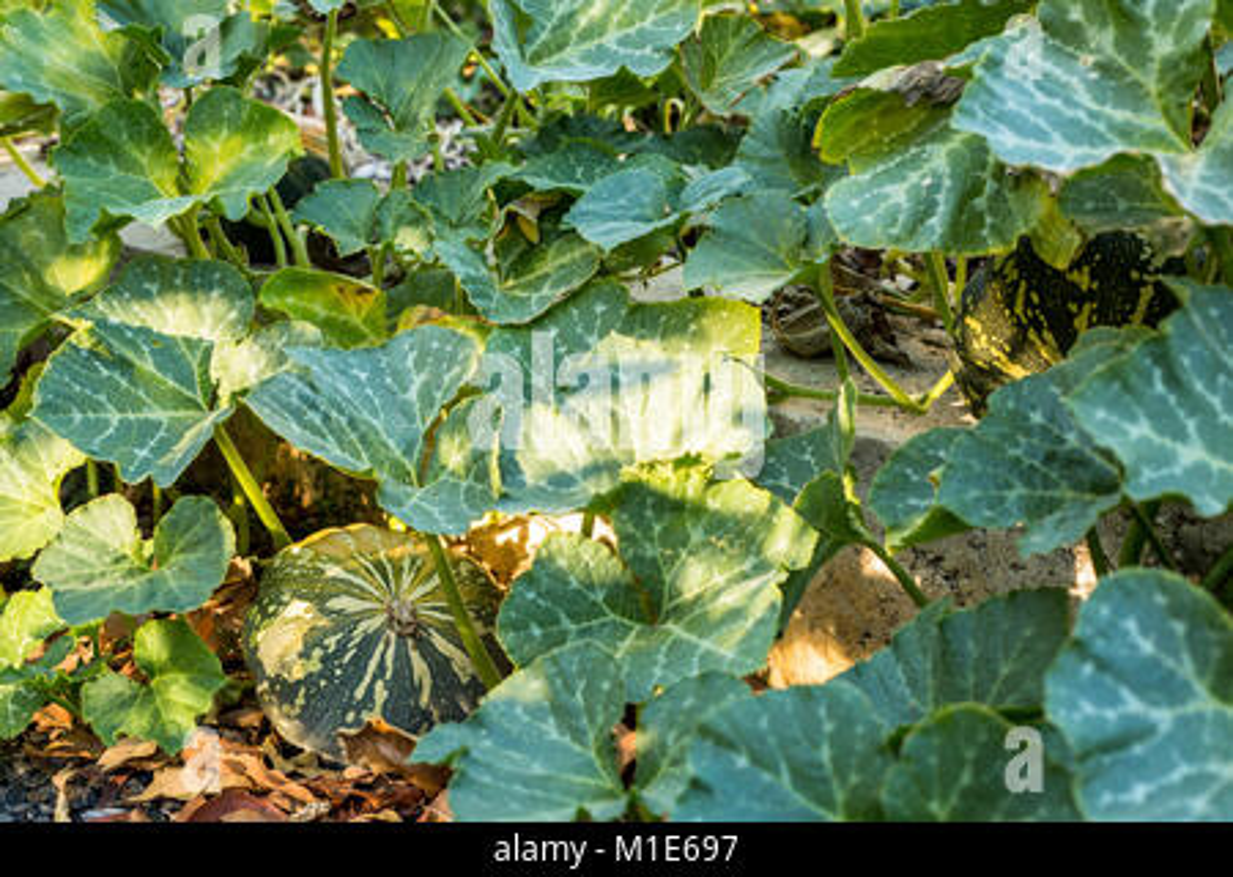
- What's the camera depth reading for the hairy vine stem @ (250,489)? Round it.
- 1.5 m or so.
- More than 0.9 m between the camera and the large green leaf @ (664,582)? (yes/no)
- yes
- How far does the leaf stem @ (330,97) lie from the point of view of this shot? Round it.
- It's 1.7 m away.
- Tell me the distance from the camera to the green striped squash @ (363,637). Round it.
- 1.5 m, roughly.
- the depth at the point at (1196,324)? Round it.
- It's 1.1 m away.
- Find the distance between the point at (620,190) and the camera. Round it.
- Around 1.5 m.
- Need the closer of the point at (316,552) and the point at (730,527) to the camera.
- The point at (730,527) is in front.
